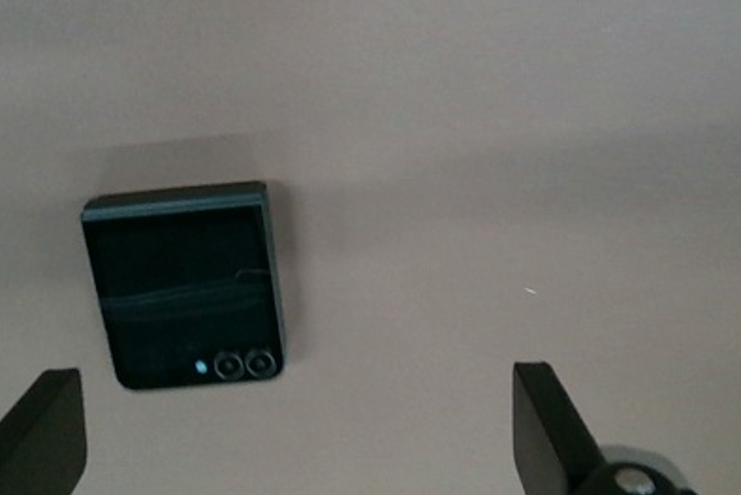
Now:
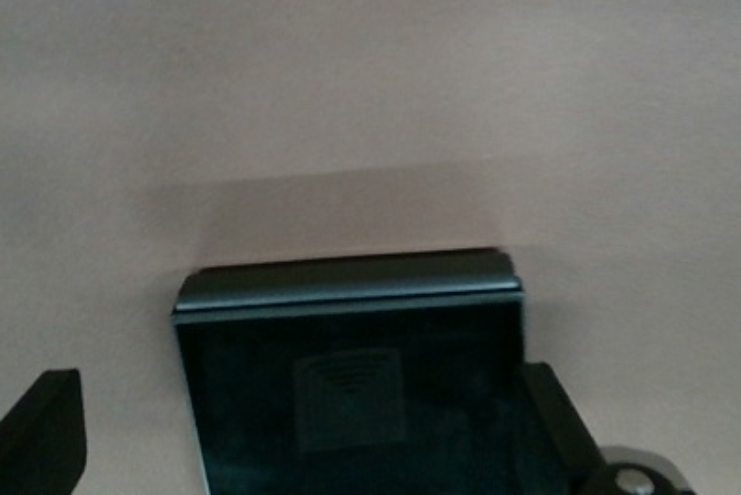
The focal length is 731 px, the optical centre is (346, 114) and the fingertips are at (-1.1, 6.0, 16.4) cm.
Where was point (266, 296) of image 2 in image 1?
[130, 206]
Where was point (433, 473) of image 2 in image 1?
[227, 306]
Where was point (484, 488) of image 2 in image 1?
[254, 313]
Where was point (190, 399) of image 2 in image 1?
[91, 267]
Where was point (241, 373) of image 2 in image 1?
[119, 251]
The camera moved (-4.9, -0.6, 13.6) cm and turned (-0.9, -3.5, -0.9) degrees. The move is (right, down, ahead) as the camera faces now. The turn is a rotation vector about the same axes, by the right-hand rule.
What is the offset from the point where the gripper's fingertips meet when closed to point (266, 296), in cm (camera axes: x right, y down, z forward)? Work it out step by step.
Match in image 1: (130, 206)
Lens distortion: small
Corrected for the turn = (130, 206) rotated by (0.9, 3.5, 0.9) degrees = (177, 190)
Disparity in y = 190 - 296 = -106 px
Pixels from centre = 190 - 114 = 76 px
Depth = (focal length * move down - pixels from centre * move ahead) / disparity = (731 * (-0.6) - 76 * 13.6) / (-106) = (-438.6 - 1033.6) / (-106) = -1472.2 / (-106) = 13.9 cm
Right of the camera = (x - centre x) * depth / focal length = (266 - 346) * 13.9 / 731 = -1.5 cm
Down from the camera = (y - centre y) * depth / focal length = (296 - 114) * 13.9 / 731 = 3.5 cm
From the fingertips = (right, down, depth) - fingertips = (-1.5, 3.5, 13.9) - (-1.1, 6.0, 16.4) = (-0.4, -2.5, -2.5) cm
Between the fingers? no
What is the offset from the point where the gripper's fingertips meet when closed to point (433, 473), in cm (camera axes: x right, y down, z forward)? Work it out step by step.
Match in image 1: (227, 306)
Lens distortion: small
Corrected for the turn = (227, 306) rotated by (0.9, 3.5, 0.9) degrees = (270, 291)
Disparity in y = 291 - 473 = -182 px
Pixels from centre = 291 - 114 = 177 px
Depth = (focal length * move down - pixels from centre * move ahead) / disparity = (731 * (-0.6) - 177 * 13.6) / (-182) = (-438.6 - 2407.2) / (-182) = -2845.8 / (-182) = 15.6 cm
Right of the camera = (x - centre x) * depth / focal length = (433 - 346) * 15.6 / 731 = 1.9 cm
Down from the camera = (y - centre y) * depth / focal length = (473 - 114) * 15.6 / 731 = 7.7 cm
From the fingertips = (right, down, depth) - fingertips = (1.9, 7.7, 15.6) - (-1.1, 6.0, 16.4) = (3.0, 1.7, -0.8) cm
Between the fingers? maybe
